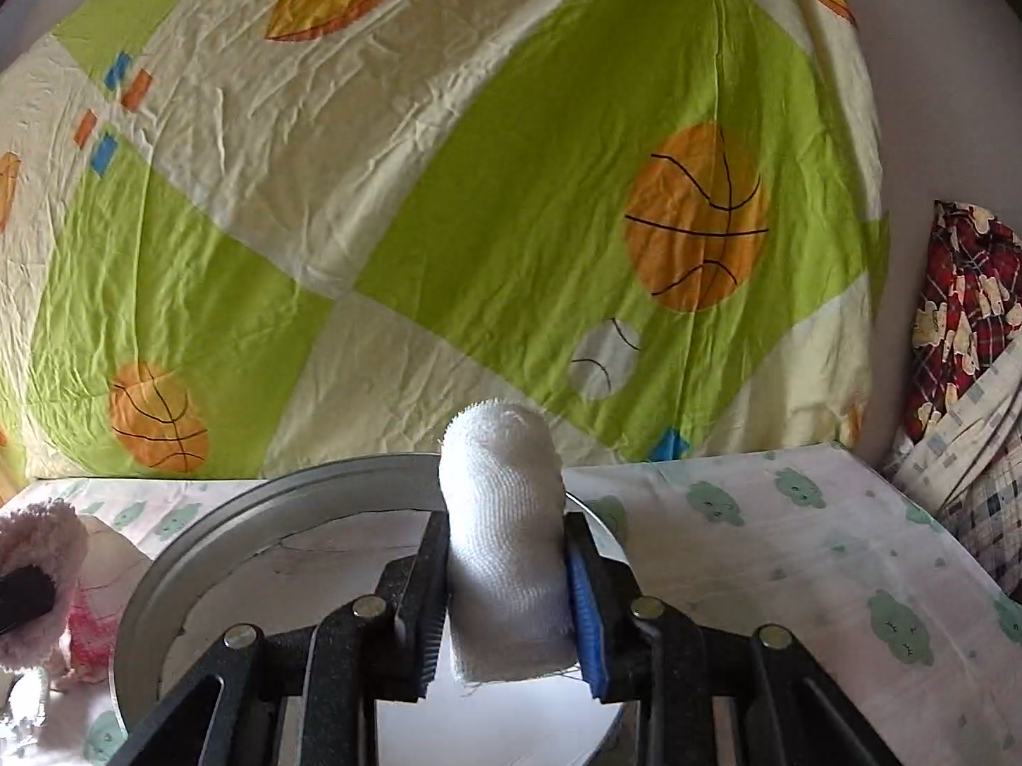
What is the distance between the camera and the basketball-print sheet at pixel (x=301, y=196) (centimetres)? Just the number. 28
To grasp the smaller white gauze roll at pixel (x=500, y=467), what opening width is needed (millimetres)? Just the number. 29
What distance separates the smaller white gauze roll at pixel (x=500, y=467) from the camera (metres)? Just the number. 0.11
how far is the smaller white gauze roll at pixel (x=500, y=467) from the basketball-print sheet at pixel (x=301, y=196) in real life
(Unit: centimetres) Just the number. 30
